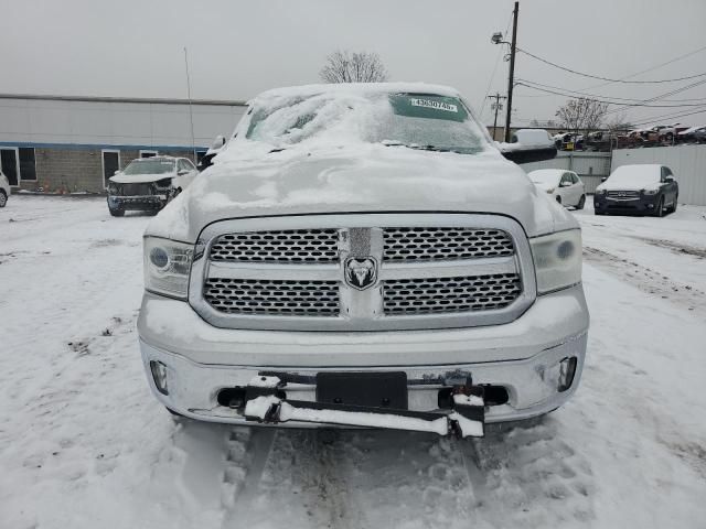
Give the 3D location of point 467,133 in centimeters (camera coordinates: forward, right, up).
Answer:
(342, 78, 90)

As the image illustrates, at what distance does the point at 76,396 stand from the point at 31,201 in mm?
22587

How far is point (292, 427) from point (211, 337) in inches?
19.4

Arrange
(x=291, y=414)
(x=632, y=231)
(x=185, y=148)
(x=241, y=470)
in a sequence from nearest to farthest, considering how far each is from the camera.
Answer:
(x=291, y=414), (x=241, y=470), (x=632, y=231), (x=185, y=148)

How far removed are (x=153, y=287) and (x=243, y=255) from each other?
19.7 inches

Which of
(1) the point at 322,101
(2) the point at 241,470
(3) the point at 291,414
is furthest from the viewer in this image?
(1) the point at 322,101

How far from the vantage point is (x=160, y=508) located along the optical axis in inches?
81.0

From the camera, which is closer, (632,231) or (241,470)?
(241,470)

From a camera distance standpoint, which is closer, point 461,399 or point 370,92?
point 461,399

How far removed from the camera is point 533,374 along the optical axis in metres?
2.02

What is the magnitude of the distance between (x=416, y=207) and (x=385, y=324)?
0.50 m

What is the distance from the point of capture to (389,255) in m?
2.06

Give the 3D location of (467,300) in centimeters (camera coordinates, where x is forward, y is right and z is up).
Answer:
(211, 48, -15)

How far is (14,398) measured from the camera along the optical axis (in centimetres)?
305

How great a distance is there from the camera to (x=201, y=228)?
6.97 ft

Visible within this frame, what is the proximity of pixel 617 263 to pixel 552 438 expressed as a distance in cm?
574

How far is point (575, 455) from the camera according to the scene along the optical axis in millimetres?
2428

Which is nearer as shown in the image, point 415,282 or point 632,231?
point 415,282

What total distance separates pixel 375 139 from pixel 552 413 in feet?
6.45

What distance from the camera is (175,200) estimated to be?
273cm

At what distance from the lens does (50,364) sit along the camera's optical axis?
3.58 m

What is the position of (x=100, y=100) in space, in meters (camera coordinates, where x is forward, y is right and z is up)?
(29.41, -14.85, 9.65)

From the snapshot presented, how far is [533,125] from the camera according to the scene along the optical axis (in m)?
61.8
